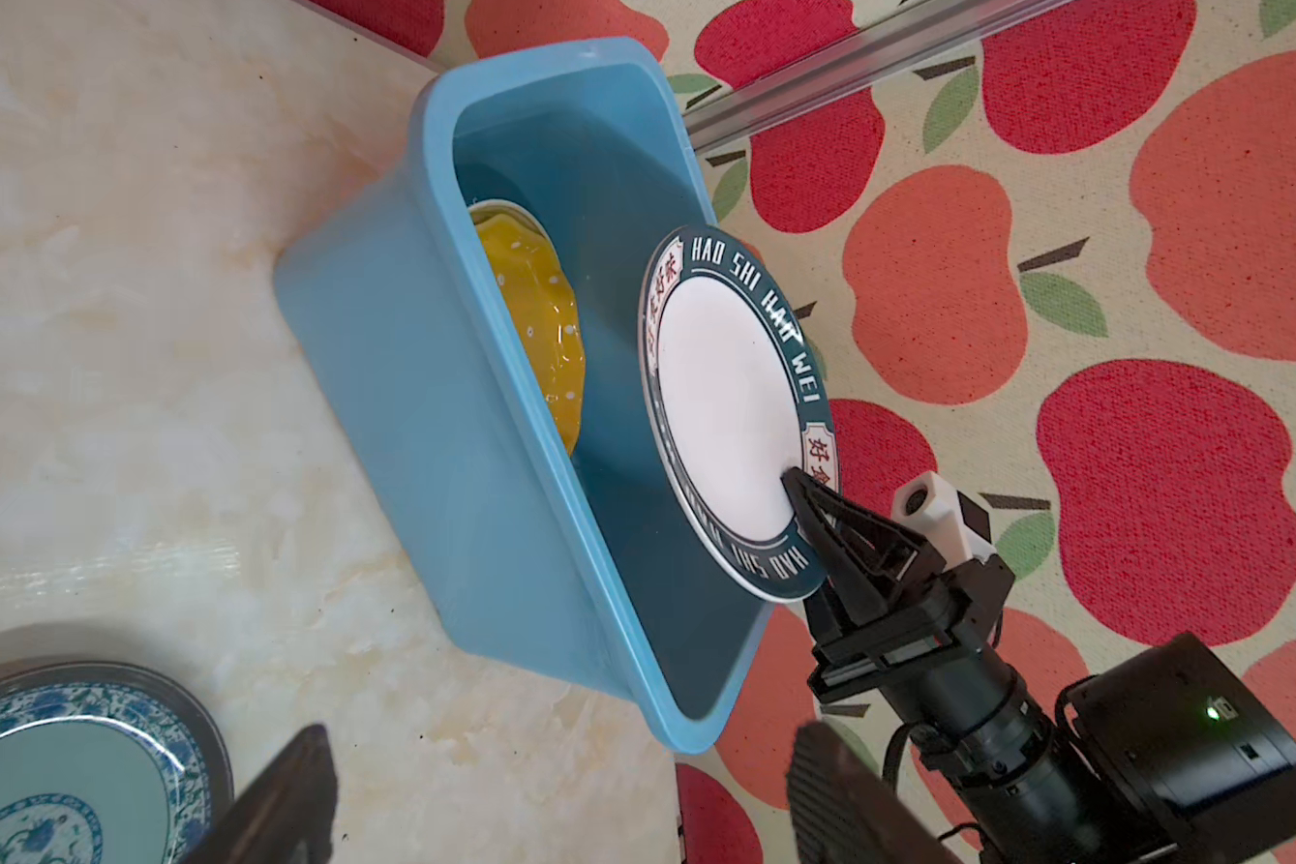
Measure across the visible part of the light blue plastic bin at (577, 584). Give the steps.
True size ≈ 27.6 cm
Edge pixels: (438, 78), (637, 703)
Size in pixels = √((637 - 438)² + (703 - 78)²) = 656 px
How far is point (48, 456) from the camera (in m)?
0.293
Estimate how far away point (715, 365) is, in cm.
34.0
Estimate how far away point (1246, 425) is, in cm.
42.9
